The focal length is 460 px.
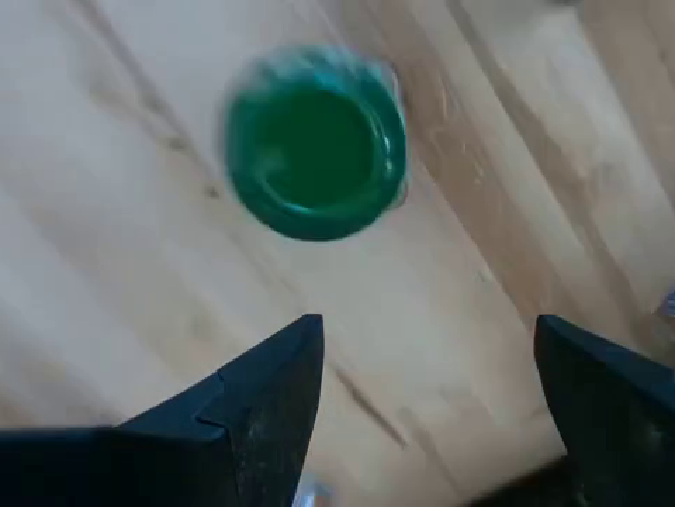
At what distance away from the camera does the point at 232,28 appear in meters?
0.205

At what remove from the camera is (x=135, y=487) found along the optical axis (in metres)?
0.043

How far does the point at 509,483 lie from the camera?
0.851 feet

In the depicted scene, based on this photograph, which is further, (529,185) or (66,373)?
(66,373)

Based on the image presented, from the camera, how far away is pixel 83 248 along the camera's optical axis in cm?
24.8

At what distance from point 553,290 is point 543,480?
11.6 cm

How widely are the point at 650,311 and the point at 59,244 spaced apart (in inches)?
12.01

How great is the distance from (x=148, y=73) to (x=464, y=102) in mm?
144

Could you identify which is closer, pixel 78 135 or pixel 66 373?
pixel 78 135

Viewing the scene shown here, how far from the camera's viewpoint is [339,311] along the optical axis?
240 mm

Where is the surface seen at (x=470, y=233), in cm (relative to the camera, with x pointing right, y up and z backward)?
(6.5, 1.0, -21.8)

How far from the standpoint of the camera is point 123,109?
223mm

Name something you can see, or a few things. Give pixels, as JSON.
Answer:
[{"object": "green-lidded jar", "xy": [314, 144]}]

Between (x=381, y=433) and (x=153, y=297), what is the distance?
14.5 cm

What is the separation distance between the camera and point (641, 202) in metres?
0.202

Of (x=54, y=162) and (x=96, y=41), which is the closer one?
(x=96, y=41)

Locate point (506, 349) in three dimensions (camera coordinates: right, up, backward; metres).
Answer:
(0.090, -0.051, -0.234)

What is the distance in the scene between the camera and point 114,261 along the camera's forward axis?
24.8cm
